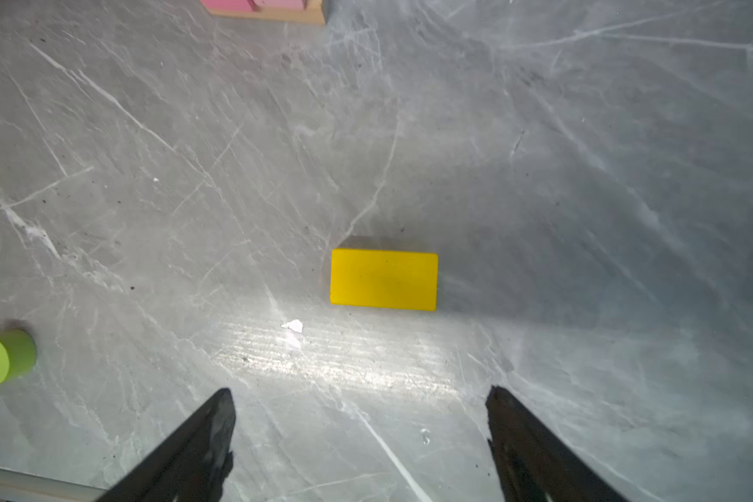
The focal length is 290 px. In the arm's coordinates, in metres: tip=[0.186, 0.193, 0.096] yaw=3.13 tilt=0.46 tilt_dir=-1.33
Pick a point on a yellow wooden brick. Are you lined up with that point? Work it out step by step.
Yellow wooden brick: at (384, 279)
Spot straight below the gripper: (375, 321)
Error right in the picture ≈ 0.006 m
Error up in the picture ≈ 0.027 m
Picture right, in the arm's axes = (cos(yaw), sin(yaw)) = (cos(3.13), sin(3.13)) = (-1.000, 0.012)
Picture up, in the arm's axes = (-sin(yaw), cos(yaw)) = (-0.012, -1.000)
Move = error right · picture right + error up · picture up = 0.006 · (-1.000, 0.012) + 0.027 · (-0.012, -1.000) = (-0.006, -0.027) m
New position = tip + move = (0.186, 0.193) + (-0.006, -0.027) = (0.180, 0.166) m
Length of the move = √((-0.006)² + (-0.027)²) = 0.028 m
Lined up (within 0.02 m)? 0.028 ≥ 0.02, so no
